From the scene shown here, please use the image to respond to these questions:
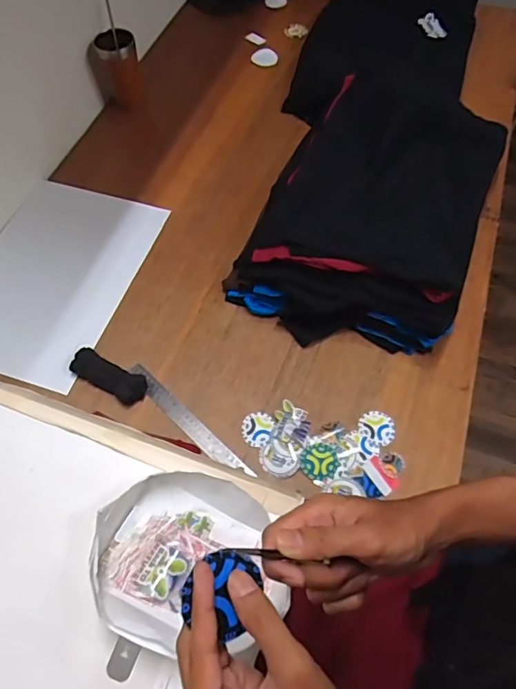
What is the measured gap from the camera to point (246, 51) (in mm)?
1238

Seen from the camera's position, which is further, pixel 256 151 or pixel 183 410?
pixel 256 151

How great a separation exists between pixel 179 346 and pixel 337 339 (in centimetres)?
26.6

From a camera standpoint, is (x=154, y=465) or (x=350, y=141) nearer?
(x=154, y=465)

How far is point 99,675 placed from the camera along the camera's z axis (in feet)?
1.571

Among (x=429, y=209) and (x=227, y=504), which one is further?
(x=429, y=209)

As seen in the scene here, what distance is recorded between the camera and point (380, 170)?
0.949 m

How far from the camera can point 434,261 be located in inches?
30.65

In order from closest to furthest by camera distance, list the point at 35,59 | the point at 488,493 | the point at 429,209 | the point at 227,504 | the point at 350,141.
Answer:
1. the point at 488,493
2. the point at 227,504
3. the point at 429,209
4. the point at 35,59
5. the point at 350,141

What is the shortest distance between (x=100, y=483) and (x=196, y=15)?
48.81 inches

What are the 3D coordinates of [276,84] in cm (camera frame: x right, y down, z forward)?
(4.4, -62.0, 119.5)

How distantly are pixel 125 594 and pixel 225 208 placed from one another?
715 mm

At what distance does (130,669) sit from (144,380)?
15.99 inches

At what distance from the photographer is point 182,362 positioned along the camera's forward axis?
2.684ft

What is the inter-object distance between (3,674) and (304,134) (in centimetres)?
105.7

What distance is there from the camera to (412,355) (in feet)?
2.733

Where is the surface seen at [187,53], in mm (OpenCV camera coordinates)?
(-168, -698, 1202)

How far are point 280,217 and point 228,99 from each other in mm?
478

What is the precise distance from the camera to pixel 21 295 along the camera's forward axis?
1043mm

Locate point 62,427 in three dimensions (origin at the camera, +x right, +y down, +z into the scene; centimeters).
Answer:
(-23.3, 9.8, 59.6)

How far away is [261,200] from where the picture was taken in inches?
36.38

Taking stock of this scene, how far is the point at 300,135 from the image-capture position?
109.8cm

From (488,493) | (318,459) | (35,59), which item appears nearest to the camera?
(488,493)
